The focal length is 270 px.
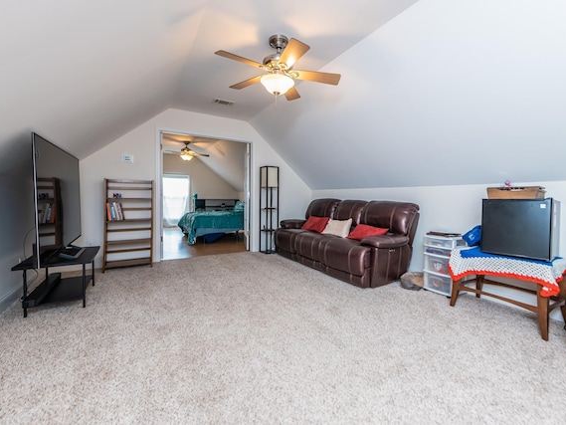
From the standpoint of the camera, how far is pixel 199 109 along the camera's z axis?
4.53m

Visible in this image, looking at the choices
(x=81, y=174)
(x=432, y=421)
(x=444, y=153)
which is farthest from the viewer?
(x=81, y=174)

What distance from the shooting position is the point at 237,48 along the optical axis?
2.66 meters

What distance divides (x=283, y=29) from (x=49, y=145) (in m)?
2.21

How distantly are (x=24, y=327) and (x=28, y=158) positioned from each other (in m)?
1.51

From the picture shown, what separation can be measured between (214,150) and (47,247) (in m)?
5.76

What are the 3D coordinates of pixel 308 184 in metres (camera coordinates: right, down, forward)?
(0.55, -0.58, 5.67)

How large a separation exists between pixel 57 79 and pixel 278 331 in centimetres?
230

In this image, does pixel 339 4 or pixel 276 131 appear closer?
pixel 339 4

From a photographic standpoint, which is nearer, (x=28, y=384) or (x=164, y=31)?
(x=28, y=384)

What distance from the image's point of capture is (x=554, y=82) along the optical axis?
1.77 meters

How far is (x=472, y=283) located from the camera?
9.57 feet

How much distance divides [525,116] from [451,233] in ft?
4.35

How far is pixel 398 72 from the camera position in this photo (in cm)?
243

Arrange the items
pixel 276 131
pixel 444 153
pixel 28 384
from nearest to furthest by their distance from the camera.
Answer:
pixel 28 384
pixel 444 153
pixel 276 131

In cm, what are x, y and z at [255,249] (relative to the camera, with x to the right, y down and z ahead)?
(-52, 71, 526)

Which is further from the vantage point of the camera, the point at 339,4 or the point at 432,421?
the point at 339,4

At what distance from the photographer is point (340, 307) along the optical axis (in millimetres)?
2606

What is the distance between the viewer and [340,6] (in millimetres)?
2020

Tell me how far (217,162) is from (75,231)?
572 centimetres

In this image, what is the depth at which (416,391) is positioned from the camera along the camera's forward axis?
4.80ft

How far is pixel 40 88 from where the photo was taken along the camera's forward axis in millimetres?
1759

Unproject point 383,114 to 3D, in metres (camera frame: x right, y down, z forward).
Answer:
(1.11, -1.07, 2.95)
